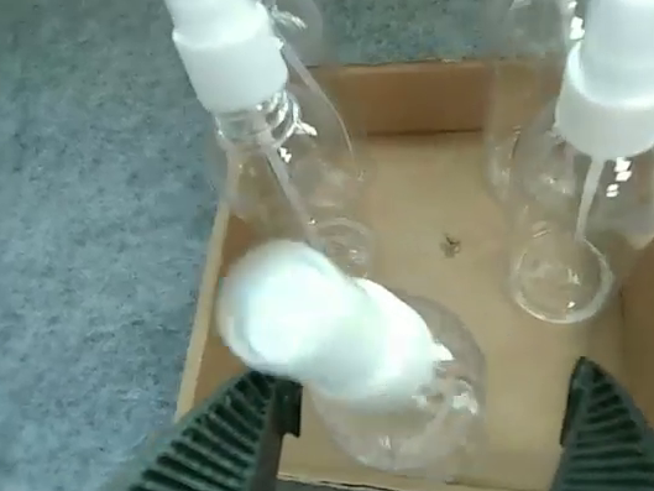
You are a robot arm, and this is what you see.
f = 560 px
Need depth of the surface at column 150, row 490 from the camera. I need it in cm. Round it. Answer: 8
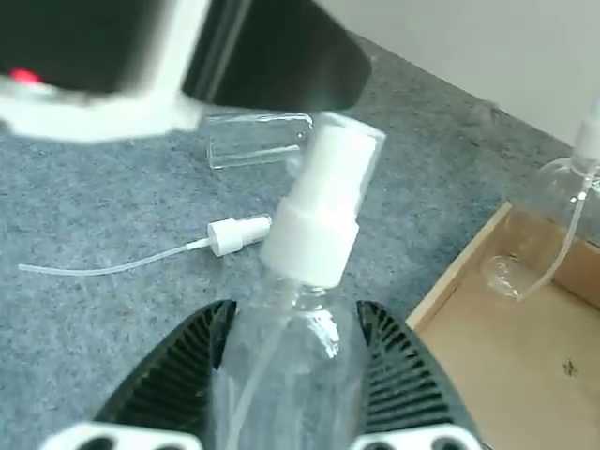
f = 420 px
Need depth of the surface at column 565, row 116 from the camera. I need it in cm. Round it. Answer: 40
